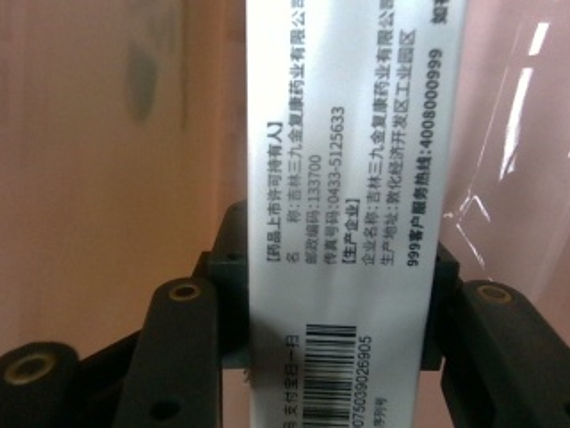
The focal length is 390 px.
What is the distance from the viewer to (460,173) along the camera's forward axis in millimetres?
154

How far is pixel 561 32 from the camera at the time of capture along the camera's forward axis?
0.132 m

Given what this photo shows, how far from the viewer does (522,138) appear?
14.7cm

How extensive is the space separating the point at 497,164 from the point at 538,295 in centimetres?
6.4

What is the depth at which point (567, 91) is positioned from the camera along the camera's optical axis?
139mm

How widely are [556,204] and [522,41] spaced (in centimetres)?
6.4

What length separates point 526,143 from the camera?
0.147 metres

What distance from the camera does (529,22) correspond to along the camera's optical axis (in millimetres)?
132

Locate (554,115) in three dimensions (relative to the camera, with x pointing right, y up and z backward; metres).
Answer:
(0.099, 0.036, -0.142)

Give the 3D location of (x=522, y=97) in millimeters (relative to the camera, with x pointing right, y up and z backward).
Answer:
(86, 42, -141)

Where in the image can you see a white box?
[337,205]

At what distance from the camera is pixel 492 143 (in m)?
0.149

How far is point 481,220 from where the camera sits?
16.0 cm

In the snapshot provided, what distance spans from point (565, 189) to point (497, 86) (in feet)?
0.165
